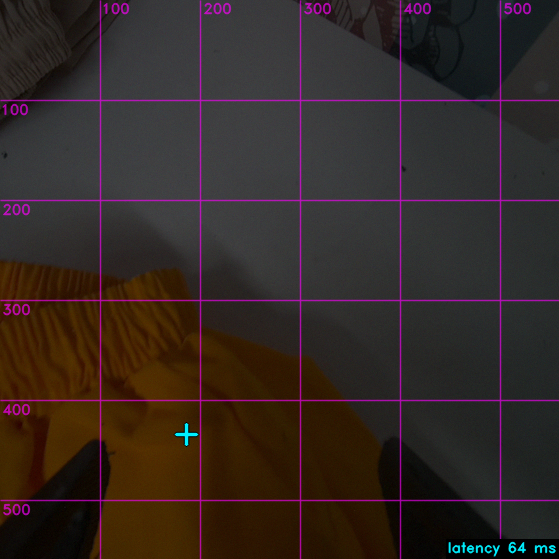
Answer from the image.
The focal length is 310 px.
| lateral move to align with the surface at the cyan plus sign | Left: 1 inch |
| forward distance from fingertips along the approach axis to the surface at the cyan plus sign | 1 inch |
